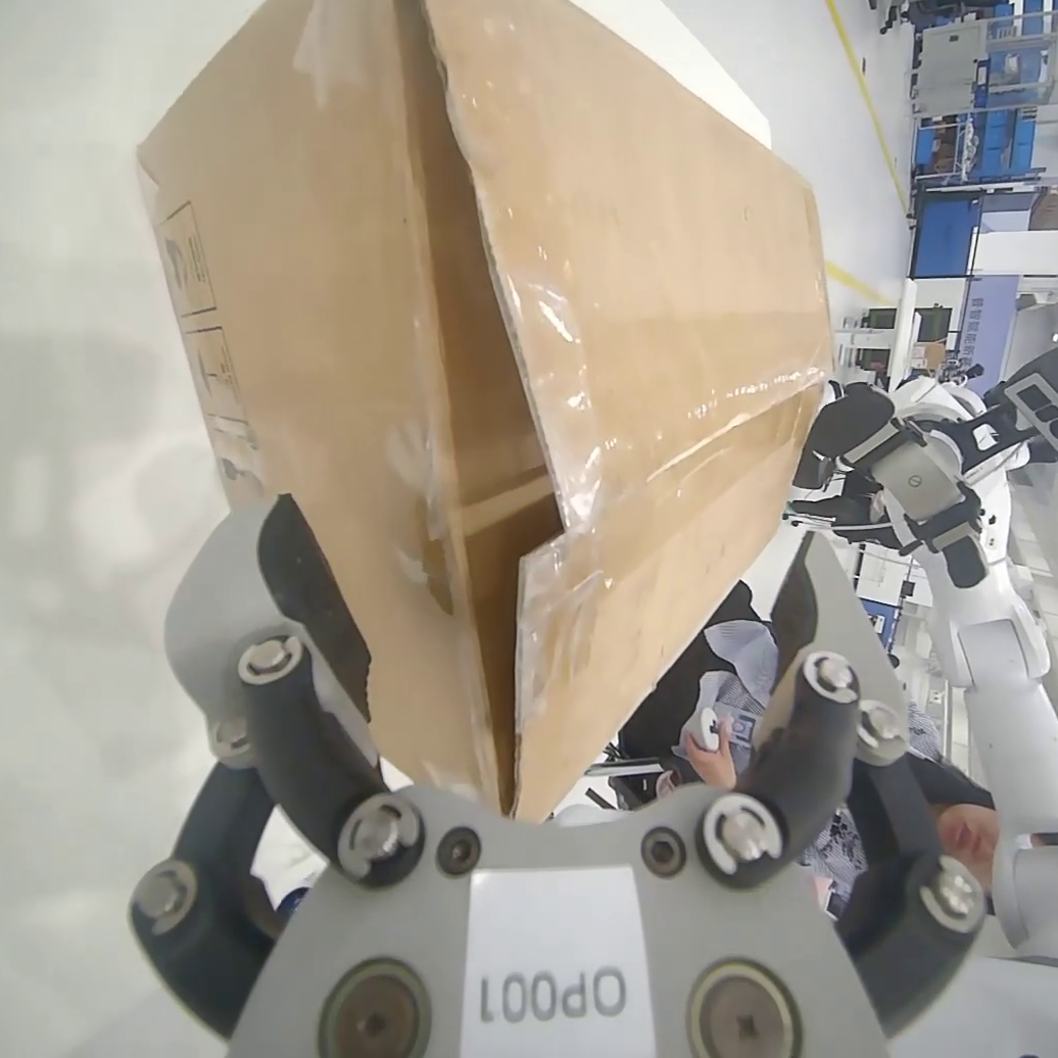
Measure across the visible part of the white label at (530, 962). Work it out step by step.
Physical size ≈ 1.9 cm
Endpoints: (467, 962), (646, 962)
Size in pixels = 646 − 467 = 179 px
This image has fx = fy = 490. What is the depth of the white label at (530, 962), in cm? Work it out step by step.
Depth = focal length × physical size / size in pixels = 490 × 1.9 / 179 = 5.2 cm
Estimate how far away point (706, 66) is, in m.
0.478
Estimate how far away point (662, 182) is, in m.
0.151
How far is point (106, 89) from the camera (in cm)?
15.3
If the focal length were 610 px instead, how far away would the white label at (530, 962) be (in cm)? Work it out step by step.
Depth = focal length × physical size / size in pixels = 610 × 1.9 / 179 = 6.5 cm
